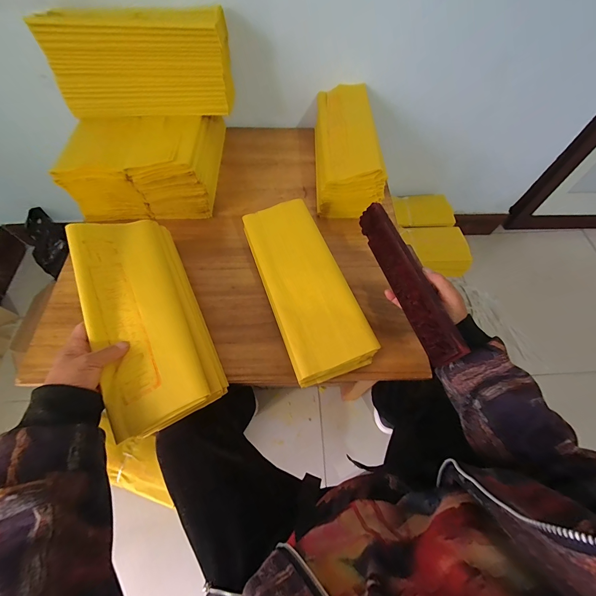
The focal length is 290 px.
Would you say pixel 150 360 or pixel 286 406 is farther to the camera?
pixel 286 406

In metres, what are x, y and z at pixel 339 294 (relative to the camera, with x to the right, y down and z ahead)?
(0.067, -0.006, 0.459)

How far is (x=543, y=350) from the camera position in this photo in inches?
51.84

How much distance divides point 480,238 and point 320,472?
111.4 cm

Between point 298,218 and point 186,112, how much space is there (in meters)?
0.332

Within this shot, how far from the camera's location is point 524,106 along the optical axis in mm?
865

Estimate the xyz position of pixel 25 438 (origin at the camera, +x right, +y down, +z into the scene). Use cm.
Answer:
(-25.2, 13.0, 26.5)

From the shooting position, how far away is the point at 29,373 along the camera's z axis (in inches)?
18.36

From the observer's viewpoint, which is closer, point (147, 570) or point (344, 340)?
point (344, 340)

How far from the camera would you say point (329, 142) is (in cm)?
60.3

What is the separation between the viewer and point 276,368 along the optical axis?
18.74 inches

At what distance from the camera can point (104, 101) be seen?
1.910ft

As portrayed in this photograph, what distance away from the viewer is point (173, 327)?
389 millimetres

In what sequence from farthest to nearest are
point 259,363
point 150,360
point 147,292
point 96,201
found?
point 96,201 → point 259,363 → point 147,292 → point 150,360

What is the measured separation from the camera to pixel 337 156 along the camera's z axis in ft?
1.896

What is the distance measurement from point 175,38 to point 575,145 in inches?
43.22

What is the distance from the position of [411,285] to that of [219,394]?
292 mm

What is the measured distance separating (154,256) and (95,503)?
0.994 ft

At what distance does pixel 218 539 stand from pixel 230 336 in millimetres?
281

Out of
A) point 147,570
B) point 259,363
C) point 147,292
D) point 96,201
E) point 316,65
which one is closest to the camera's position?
point 147,292

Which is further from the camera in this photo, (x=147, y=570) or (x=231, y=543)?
(x=147, y=570)

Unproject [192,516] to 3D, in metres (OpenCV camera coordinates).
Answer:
(-0.148, 0.307, 0.403)

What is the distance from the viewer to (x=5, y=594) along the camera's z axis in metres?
0.203
